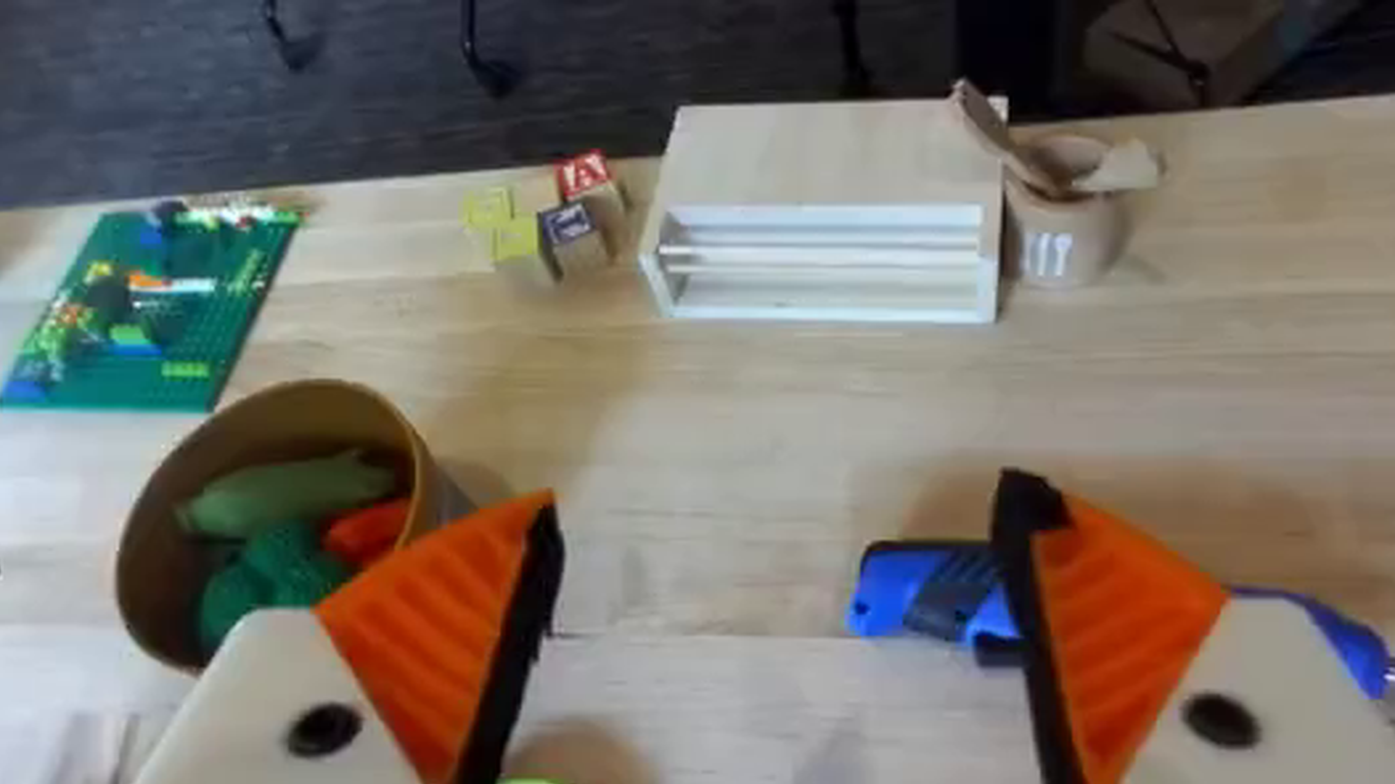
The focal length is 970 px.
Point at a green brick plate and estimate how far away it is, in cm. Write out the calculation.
Pixel: (146, 303)
Edge pixels: (66, 271), (239, 351)
Size in pixels = √((239 − 66)² + (351 − 271)²) = 191 px
True size ≈ 12.5 cm
Depth = focal length × true size / size in pixels = 970 × 12.5 / 191 = 63.5 cm
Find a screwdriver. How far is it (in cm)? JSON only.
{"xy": [948, 597], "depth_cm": 41.2}
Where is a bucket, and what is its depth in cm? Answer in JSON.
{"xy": [271, 517], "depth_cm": 44.2}
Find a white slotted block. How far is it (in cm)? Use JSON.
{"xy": [819, 218], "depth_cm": 50.9}
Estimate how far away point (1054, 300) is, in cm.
51.4
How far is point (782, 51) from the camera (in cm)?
165.4
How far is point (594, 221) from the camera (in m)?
0.565
